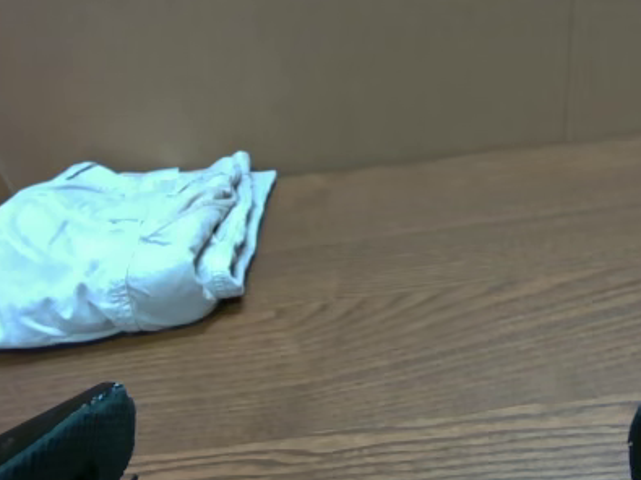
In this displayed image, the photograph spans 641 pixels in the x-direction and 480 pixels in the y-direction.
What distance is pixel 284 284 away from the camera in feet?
1.46

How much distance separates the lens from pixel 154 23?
56.4cm

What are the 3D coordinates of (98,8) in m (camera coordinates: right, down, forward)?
(-0.225, -0.237, 0.561)

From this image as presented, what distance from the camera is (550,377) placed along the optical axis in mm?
305

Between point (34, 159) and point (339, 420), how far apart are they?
535mm

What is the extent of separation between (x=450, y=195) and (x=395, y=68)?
0.15 meters

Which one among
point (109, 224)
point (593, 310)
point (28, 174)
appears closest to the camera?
point (593, 310)

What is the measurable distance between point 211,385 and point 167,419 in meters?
0.03

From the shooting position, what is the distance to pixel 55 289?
0.40 m

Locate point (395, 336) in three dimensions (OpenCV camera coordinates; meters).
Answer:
(0.052, 0.067, 0.364)

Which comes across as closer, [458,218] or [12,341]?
[12,341]

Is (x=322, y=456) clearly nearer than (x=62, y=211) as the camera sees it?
Yes

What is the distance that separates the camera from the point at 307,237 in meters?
0.51

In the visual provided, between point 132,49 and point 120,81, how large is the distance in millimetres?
41

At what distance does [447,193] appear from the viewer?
53.1 cm

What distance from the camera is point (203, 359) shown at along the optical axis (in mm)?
384

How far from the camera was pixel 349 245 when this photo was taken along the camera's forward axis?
0.48 meters
